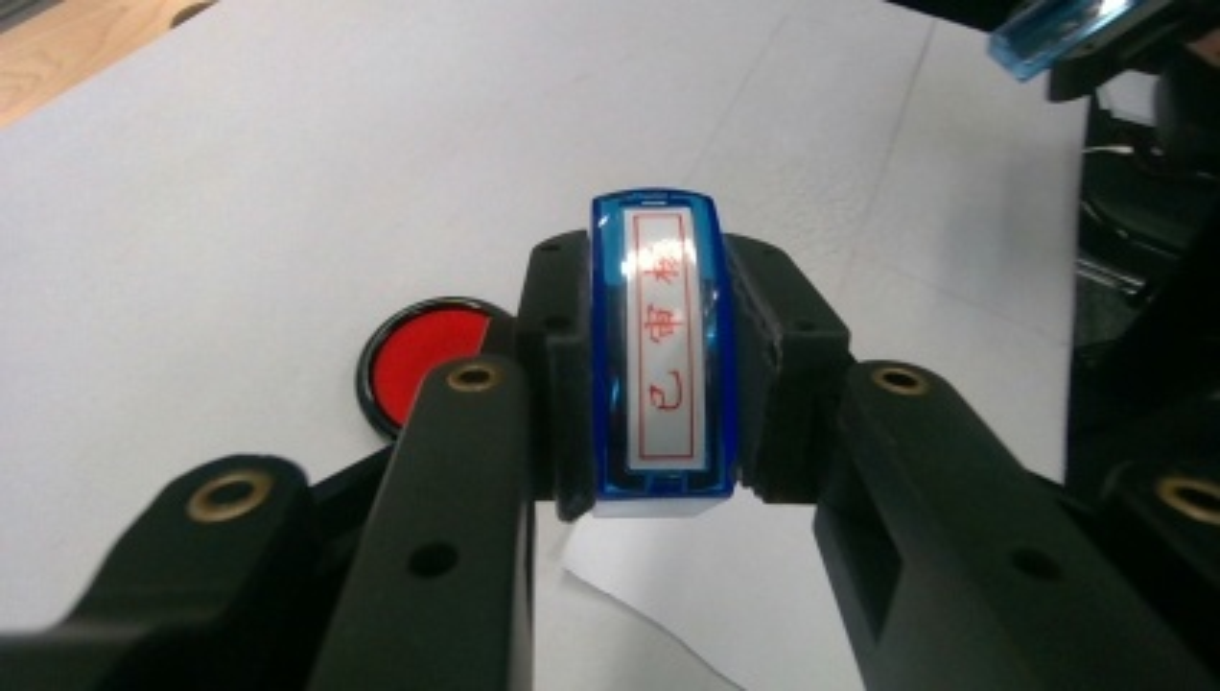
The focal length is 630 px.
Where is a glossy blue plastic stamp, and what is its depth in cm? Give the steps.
Position in the image: (663, 295)
Edge pixels: (664, 191), (664, 513)
Size in pixels = 513 − 191 = 322 px
Real size ≈ 5.5 cm
Depth = focal length × real size / size in pixels = 630 × 5.5 / 322 = 10.8 cm
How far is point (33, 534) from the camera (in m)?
0.20
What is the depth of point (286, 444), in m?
0.22
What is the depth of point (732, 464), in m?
0.10
